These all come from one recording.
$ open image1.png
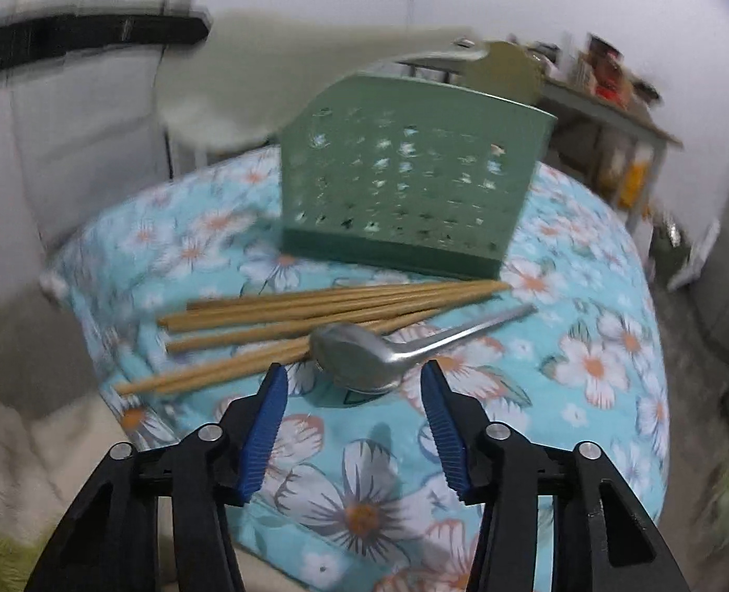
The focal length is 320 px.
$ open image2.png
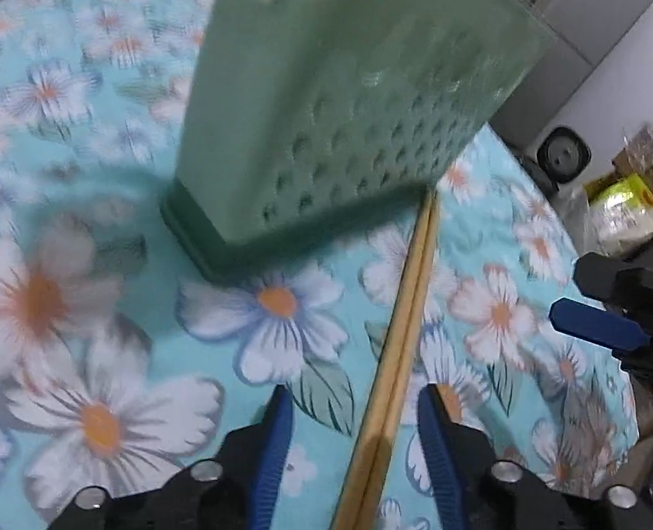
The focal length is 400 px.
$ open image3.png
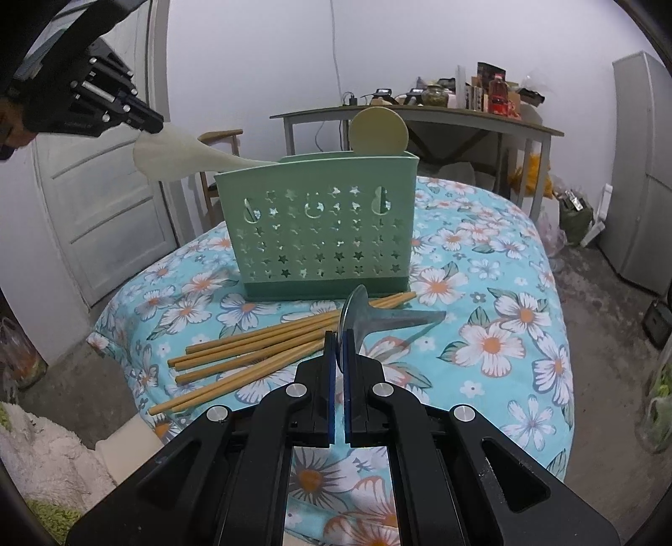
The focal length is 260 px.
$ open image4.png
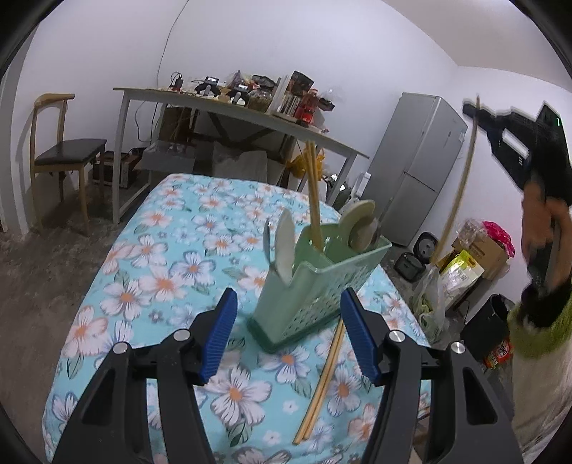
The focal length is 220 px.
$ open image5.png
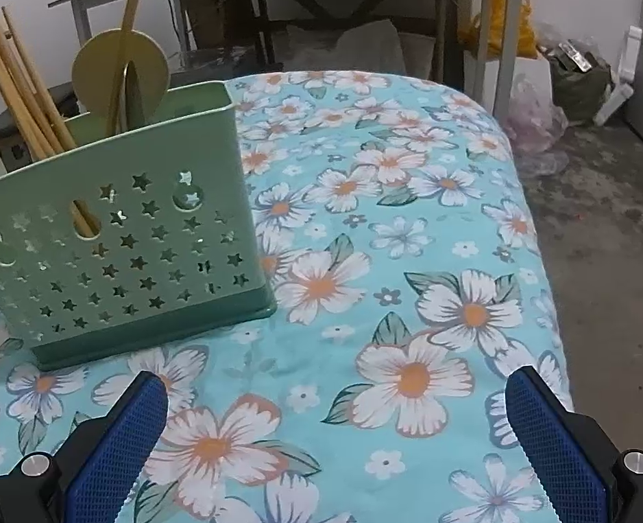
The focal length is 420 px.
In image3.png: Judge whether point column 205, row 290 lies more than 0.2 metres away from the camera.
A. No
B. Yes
B
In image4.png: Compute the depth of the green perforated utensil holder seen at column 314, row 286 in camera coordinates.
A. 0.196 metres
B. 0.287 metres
A
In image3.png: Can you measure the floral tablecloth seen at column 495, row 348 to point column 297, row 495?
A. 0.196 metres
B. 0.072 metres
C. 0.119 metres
A
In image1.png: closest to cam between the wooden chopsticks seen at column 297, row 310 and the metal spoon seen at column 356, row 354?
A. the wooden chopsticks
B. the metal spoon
B
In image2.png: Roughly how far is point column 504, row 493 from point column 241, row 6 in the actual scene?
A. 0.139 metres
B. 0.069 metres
A
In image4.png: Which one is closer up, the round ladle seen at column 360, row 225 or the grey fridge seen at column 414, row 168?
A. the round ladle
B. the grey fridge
A
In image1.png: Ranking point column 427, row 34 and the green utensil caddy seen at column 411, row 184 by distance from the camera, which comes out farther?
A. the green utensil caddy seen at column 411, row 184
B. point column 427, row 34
A
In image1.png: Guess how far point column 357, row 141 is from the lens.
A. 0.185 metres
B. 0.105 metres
A
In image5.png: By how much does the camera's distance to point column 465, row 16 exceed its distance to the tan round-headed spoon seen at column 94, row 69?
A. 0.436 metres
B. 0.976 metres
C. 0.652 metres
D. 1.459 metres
D
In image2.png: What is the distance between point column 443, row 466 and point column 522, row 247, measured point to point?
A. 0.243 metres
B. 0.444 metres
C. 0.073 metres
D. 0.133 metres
A
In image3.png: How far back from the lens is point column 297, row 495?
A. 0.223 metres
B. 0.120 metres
B
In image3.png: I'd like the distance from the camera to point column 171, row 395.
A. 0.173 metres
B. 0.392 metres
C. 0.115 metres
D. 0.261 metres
A
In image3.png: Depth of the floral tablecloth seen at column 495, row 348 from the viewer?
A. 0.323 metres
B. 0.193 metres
B
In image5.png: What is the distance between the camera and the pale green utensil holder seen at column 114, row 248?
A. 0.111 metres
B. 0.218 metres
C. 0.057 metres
B
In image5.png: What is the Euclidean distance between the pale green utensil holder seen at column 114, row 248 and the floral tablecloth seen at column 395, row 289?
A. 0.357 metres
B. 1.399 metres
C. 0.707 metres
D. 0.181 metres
D
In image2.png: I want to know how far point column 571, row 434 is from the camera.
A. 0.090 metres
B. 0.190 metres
B
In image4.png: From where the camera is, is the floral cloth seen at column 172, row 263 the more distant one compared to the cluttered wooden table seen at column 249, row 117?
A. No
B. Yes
A
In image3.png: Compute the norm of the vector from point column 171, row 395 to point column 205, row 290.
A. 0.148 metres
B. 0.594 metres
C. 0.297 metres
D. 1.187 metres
A
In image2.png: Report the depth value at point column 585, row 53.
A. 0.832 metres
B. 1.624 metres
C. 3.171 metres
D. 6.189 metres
B
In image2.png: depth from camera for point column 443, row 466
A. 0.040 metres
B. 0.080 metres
B
